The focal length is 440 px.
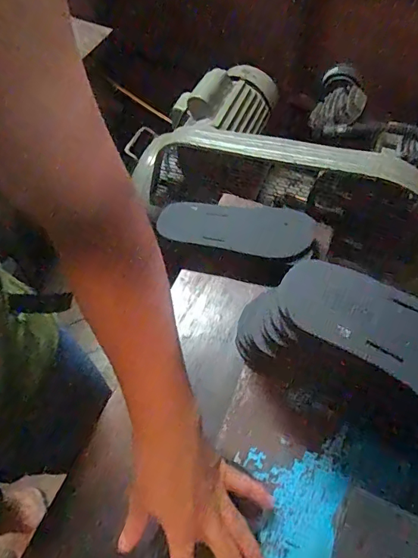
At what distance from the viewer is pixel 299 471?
513 millimetres

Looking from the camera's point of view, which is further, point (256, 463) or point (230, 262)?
point (230, 262)

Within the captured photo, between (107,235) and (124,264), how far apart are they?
3.1 centimetres

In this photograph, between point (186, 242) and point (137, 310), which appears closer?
point (137, 310)

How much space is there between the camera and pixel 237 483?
0.482 metres

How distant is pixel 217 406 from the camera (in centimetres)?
77.0

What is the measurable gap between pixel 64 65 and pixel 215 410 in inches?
24.01

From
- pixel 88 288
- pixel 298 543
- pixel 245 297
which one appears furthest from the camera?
pixel 245 297

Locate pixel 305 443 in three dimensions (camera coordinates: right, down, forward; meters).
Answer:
(0.110, 0.185, 0.525)

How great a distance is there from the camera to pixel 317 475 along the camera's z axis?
50.8 cm

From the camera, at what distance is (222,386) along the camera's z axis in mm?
780

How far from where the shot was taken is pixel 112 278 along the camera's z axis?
409 millimetres

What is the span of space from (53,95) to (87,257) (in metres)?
0.146

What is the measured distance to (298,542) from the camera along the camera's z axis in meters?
0.484

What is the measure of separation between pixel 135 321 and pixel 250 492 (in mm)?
219

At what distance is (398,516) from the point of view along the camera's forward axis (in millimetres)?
469

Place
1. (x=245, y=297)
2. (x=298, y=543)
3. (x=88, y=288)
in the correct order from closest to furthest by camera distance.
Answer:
1. (x=88, y=288)
2. (x=298, y=543)
3. (x=245, y=297)

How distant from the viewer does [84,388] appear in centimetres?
55.7

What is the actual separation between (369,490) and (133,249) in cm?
35.5

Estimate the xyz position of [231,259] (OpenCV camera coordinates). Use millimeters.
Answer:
(42, -38, 816)

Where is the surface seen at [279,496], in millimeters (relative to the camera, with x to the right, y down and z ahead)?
(77, 232, 506)

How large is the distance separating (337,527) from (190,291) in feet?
1.480

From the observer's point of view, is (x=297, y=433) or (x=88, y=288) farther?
(x=297, y=433)
